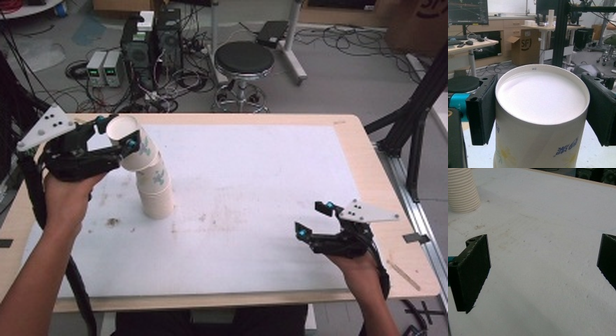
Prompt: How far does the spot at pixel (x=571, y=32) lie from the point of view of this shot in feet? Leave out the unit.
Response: 8.9

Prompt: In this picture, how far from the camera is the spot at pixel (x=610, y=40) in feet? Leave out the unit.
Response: 9.1

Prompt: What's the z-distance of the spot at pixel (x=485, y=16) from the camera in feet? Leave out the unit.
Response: 5.6

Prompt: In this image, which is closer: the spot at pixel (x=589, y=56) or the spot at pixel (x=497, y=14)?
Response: spot at pixel (x=497, y=14)

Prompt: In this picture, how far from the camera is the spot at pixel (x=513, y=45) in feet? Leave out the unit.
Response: 8.8

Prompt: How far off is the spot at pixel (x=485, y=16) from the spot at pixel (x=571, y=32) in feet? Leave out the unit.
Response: 5.2

